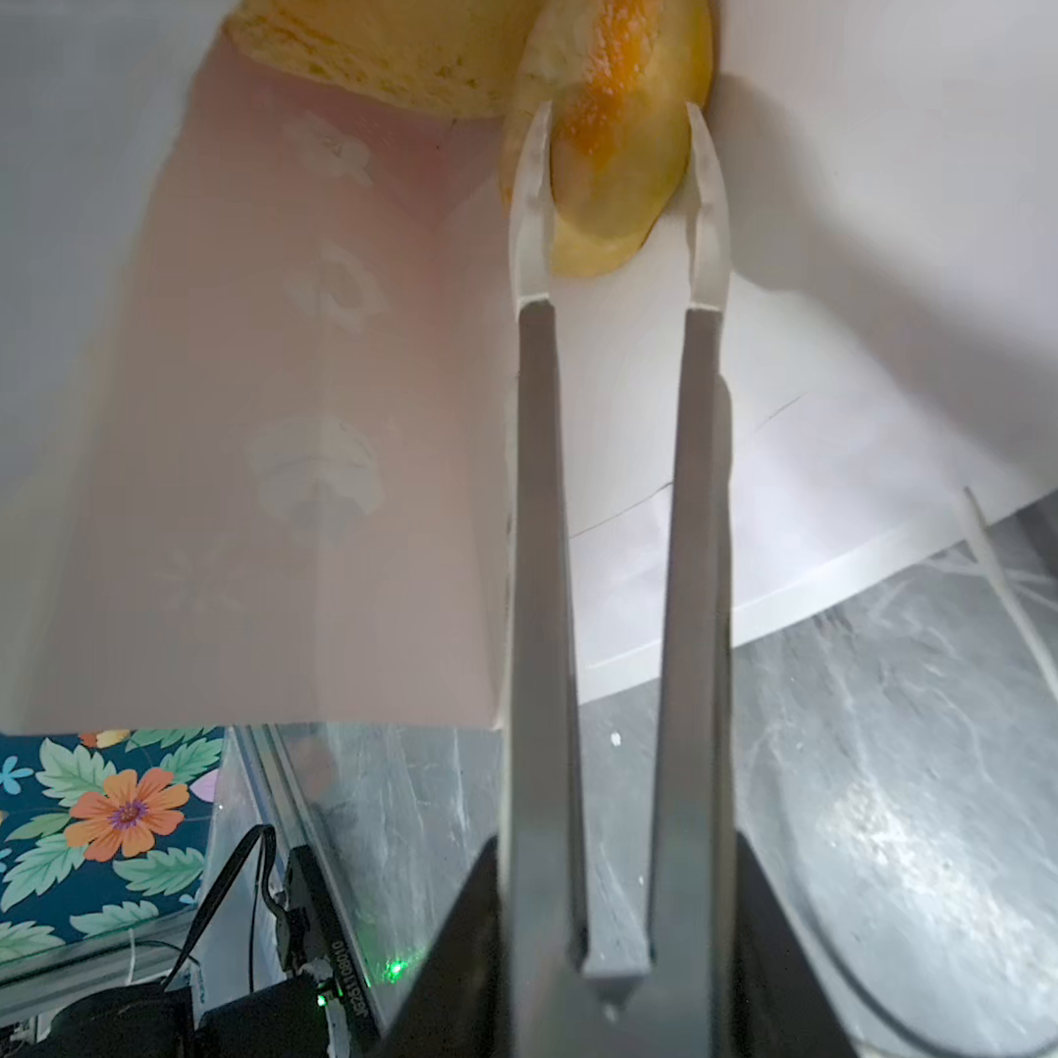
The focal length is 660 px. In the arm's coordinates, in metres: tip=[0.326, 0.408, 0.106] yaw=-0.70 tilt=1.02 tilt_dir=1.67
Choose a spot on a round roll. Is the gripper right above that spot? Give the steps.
Round roll: pixel (620, 45)
Spot straight below the gripper: (895, 770)
Gap right in the image ≈ -0.027 m
Gap up in the image ≈ 0.162 m
Image right, in the arm's axes = (cos(yaw), sin(yaw)) = (cos(-0.70), sin(-0.70)) = (0.765, -0.644)
Image up, in the arm's axes = (-sin(yaw), cos(yaw)) = (0.644, 0.765)
Move = gap right · image right + gap up · image up = -0.027 · (0.765, -0.644) + 0.162 · (0.644, 0.765) = (0.084, 0.141) m
New position = tip + move = (0.326, 0.408) + (0.084, 0.141) = (0.410, 0.549) m
Distance to move = √(0.084² + 0.141²) = 0.164 m
Lined up (within 0.02 m)? 0.164 ≥ 0.02, so no
